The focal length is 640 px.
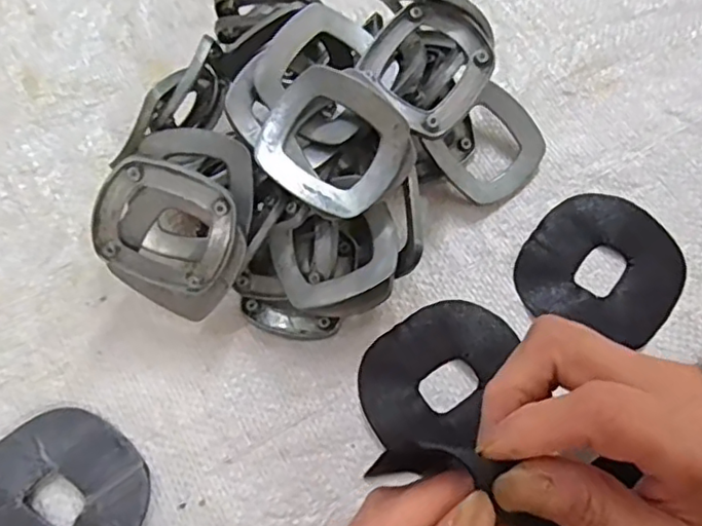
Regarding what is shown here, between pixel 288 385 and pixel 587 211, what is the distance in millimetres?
180

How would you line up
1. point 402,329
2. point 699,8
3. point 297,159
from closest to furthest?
point 297,159 < point 402,329 < point 699,8

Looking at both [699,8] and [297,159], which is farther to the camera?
[699,8]

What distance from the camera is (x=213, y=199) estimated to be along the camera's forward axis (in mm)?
289

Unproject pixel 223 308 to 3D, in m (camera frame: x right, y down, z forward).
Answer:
(-0.065, 0.024, 0.332)

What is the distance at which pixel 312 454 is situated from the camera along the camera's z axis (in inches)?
12.04

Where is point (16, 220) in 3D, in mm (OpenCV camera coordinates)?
(-177, -23, 346)

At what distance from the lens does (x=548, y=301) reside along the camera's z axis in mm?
320

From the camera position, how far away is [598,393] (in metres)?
0.18

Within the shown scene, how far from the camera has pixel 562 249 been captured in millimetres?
330

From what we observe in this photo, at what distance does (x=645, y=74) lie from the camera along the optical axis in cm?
36.4

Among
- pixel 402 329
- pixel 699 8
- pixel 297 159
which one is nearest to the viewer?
pixel 297 159

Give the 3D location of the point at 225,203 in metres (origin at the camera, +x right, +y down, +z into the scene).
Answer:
(-0.056, -0.027, 0.291)

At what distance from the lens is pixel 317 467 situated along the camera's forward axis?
304mm

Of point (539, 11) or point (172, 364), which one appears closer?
point (172, 364)

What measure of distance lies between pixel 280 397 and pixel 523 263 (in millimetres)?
141

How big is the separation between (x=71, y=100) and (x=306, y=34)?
155 millimetres

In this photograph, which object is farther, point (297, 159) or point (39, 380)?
point (39, 380)

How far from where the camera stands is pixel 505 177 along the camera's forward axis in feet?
1.12

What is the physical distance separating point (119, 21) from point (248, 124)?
0.16 metres

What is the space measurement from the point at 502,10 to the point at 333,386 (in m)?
0.25

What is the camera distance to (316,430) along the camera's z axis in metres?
0.31

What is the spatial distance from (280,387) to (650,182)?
0.22 m
